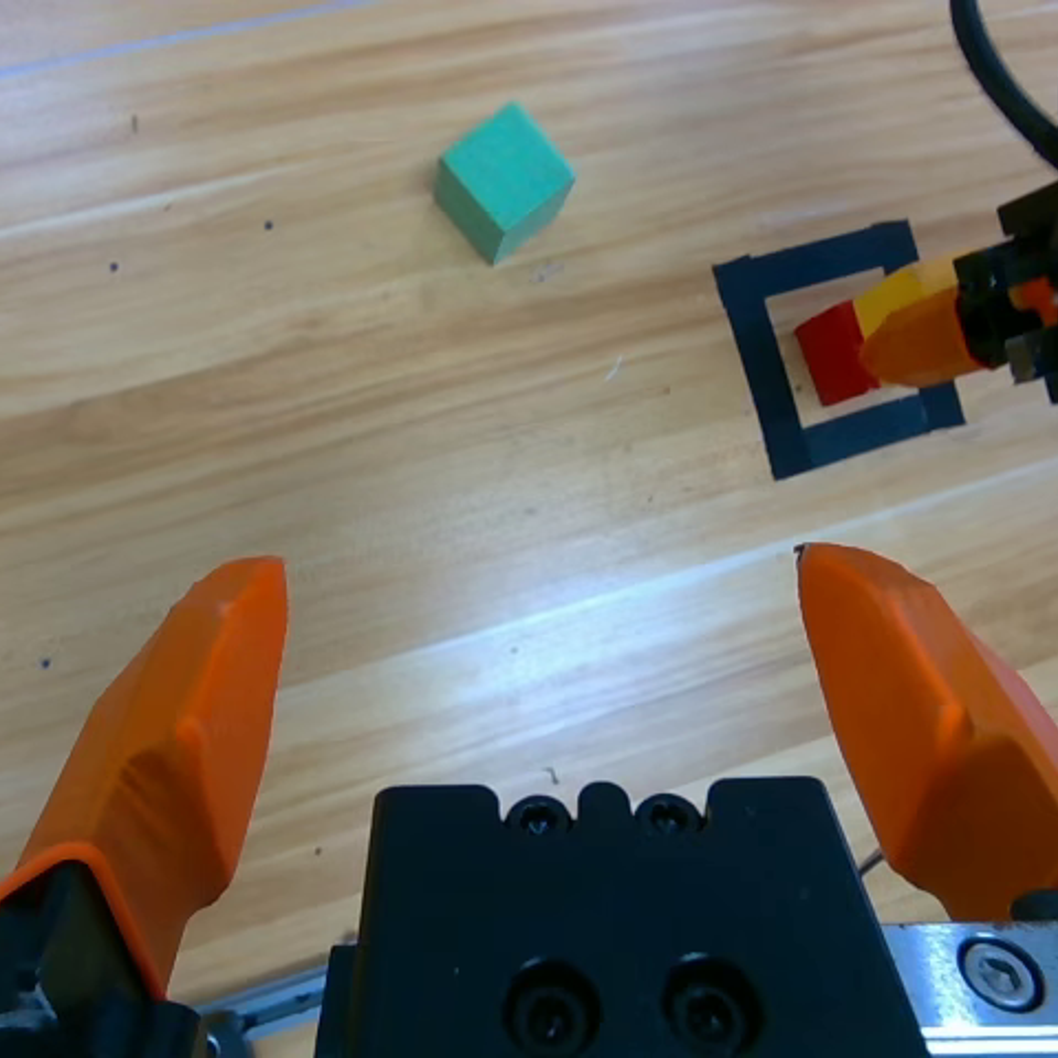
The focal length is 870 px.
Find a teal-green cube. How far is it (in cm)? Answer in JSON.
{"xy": [505, 181], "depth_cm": 34.7}
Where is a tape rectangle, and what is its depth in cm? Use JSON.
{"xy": [770, 364], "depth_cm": 40.1}
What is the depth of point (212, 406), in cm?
36.8
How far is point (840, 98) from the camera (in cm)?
41.1
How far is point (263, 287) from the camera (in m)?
0.373
